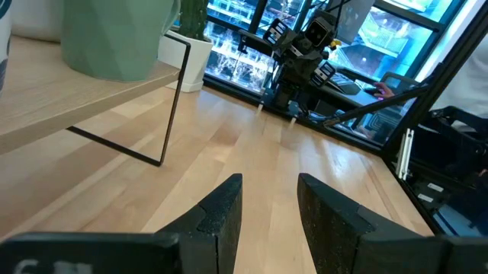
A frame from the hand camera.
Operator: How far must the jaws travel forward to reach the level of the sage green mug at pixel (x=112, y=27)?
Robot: About 10.8 centimetres.
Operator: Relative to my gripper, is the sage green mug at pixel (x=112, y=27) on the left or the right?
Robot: Hmm, left.
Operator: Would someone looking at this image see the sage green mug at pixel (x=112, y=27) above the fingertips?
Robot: Yes.
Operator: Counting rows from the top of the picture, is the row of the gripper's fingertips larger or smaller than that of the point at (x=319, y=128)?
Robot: The row number is larger for the gripper's fingertips.
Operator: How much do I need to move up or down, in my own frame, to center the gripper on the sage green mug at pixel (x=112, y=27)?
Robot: Around 7.2 centimetres up, I think.
